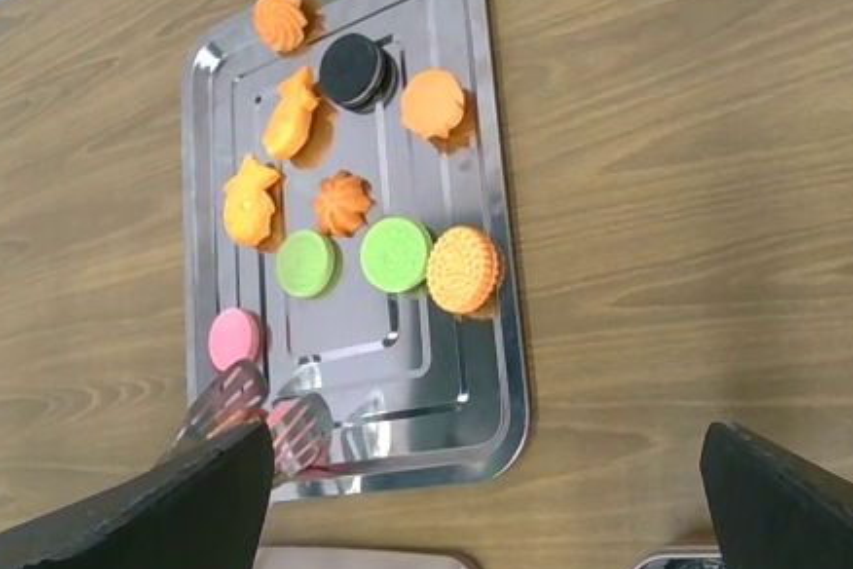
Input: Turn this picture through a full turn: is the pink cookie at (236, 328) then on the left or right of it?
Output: left
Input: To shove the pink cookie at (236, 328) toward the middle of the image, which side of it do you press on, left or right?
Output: left
